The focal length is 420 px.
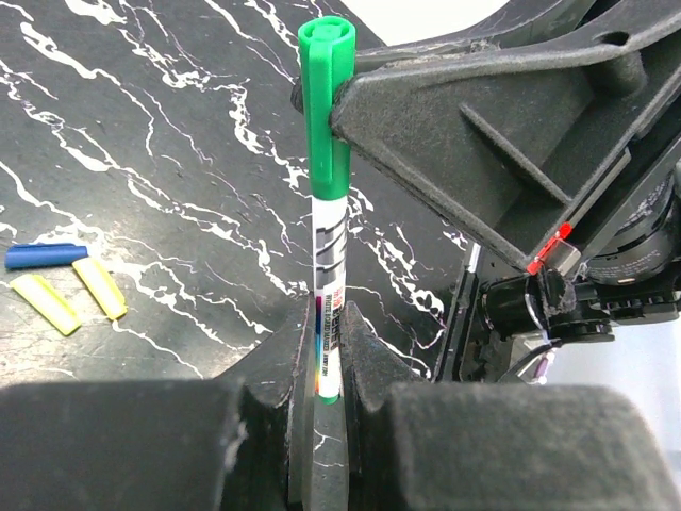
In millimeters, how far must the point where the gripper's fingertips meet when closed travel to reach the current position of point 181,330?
172

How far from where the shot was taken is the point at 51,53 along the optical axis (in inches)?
11.35

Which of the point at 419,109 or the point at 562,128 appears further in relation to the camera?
the point at 562,128

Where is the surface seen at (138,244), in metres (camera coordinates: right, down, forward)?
(-0.133, -0.010, 0.285)

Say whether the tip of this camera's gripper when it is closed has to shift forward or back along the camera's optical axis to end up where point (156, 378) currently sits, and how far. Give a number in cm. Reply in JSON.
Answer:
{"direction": "forward", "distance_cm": 11.9}

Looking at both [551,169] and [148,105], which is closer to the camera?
[551,169]

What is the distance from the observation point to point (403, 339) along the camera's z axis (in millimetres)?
389

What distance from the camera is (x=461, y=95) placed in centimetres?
10.5

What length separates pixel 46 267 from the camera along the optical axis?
0.826ft

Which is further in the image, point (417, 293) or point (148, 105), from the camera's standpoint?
point (417, 293)

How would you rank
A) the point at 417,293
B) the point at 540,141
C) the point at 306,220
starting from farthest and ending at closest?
1. the point at 417,293
2. the point at 306,220
3. the point at 540,141

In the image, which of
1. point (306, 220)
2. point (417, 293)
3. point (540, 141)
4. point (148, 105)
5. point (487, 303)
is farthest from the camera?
point (487, 303)

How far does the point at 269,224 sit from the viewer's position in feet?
1.133

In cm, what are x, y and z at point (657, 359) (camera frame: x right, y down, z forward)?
(52.3, 16.3, 66.6)

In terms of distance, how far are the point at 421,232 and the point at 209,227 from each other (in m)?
0.227

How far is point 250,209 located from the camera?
339 mm

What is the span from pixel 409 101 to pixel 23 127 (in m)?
0.279

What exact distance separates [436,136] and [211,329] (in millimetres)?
235

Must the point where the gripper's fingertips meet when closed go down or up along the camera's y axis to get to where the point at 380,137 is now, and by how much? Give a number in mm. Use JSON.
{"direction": "up", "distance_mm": 47}

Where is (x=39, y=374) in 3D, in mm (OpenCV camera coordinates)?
(-167, 66, 236)

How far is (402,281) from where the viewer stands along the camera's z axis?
0.408 m

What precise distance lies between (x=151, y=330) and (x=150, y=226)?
0.073 metres

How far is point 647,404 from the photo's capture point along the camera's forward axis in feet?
1.990

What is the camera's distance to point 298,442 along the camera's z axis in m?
0.089

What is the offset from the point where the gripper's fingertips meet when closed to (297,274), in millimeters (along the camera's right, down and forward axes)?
(-28, -6, 197)

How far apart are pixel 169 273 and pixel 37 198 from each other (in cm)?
9.2

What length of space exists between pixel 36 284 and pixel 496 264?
438 millimetres
